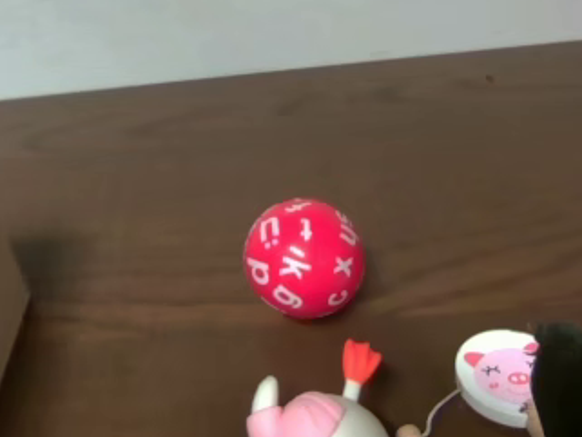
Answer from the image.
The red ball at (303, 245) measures 2 inches across.
